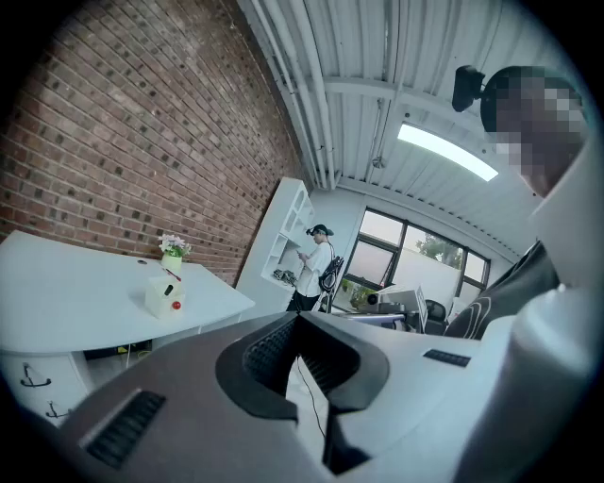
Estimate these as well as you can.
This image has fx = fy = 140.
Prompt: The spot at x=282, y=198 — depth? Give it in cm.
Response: approx. 152.8 cm

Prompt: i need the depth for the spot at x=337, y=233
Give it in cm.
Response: approx. 254.5 cm

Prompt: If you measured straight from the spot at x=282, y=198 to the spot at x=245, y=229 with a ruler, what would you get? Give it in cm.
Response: approx. 52.2 cm

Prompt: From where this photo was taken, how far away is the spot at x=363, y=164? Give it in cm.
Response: approx. 214.1 cm

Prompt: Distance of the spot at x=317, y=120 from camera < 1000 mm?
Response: nope

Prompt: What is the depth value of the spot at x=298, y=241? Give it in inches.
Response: approx. 83.1 in

